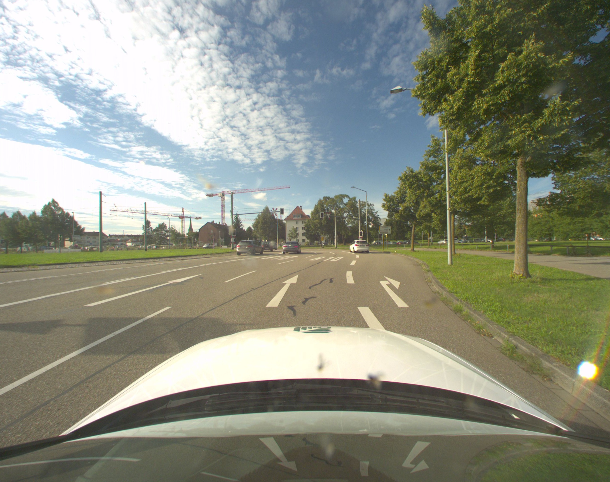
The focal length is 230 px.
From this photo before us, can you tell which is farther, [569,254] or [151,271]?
[569,254]

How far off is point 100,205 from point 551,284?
44.5 m

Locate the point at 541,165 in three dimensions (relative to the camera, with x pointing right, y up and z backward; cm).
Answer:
(605, 191, -594)

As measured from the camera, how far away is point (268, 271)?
36.1ft

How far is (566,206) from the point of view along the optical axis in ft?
45.2

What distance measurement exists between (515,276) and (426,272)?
3383 mm

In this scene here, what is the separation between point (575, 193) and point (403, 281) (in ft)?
46.1

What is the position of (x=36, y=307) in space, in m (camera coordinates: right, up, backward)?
(-6.46, -1.59, -5.40)

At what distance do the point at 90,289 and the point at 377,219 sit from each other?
6434 cm

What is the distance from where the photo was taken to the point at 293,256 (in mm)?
21490

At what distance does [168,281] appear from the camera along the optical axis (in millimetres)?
8542

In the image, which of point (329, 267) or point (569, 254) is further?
point (569, 254)

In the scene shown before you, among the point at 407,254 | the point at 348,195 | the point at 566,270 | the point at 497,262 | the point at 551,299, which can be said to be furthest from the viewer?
the point at 348,195

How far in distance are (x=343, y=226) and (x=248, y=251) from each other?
38452 millimetres

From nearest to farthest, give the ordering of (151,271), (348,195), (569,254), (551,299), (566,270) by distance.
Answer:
(551,299) < (566,270) < (151,271) < (569,254) < (348,195)

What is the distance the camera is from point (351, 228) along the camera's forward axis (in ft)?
232

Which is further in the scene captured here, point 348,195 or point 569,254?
point 348,195

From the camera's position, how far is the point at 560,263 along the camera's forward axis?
11376mm

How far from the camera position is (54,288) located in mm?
7655

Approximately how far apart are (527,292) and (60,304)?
11.7 m

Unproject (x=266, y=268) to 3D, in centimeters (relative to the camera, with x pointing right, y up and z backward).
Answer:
(-226, -154, -1220)

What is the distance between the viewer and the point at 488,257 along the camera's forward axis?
15.6 meters

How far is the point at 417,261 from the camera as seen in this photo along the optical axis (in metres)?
15.3
